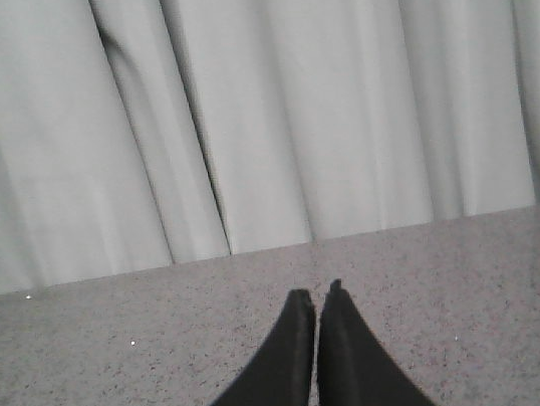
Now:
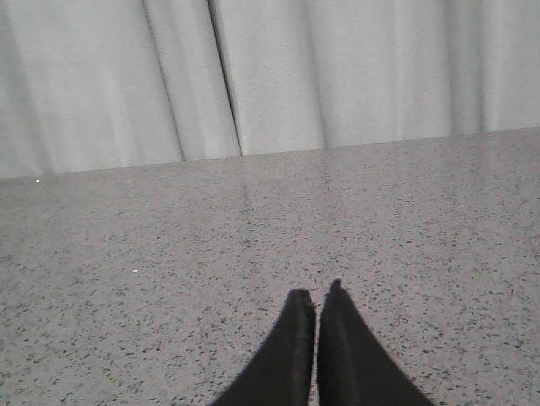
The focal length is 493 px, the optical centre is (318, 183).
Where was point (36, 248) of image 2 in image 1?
[30, 386]
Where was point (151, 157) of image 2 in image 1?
[141, 263]
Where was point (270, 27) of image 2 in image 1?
[252, 133]
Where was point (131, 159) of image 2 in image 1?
[122, 266]
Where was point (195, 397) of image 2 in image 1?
out of view
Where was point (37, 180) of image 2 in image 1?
[28, 295]
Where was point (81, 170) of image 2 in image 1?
[71, 280]
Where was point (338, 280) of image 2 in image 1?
out of view
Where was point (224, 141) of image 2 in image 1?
[213, 242]
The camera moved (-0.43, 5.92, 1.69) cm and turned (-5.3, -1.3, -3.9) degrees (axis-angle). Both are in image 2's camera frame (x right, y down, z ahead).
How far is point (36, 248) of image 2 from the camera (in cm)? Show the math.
In image 1: (30, 386)
Lens distortion: small
With the camera's turn undone = (30, 386) rotated by (5.3, 1.3, 3.9) degrees = (42, 314)
Disparity in y = 314 − 248 = 66 px
Pixels from centre = 314 − 183 = 131 px
Depth = (focal length × move down − pixels from centre × move ahead) / disparity = (493 × 5.92 − 131 × 1.69) / 66 = (2918.56 − 221.39) / 66 = 2697.17 / 66 = 40.9 cm
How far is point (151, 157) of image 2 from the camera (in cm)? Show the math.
In image 1: (141, 263)
Lens distortion: small
With the camera's turn undone = (141, 263) rotated by (5.3, 1.3, 3.9) degrees = (152, 205)
Disparity in y = 205 − 157 = 48 px
Pixels from centre = 205 − 183 = 22 px
Depth = (focal length × move down − pixels from centre × move ahead) / disparity = (493 × 5.92 − 22 × 1.69) / 48 = (2918.56 − 37.18) / 48 = 2881.38 / 48 = 60.0 cm
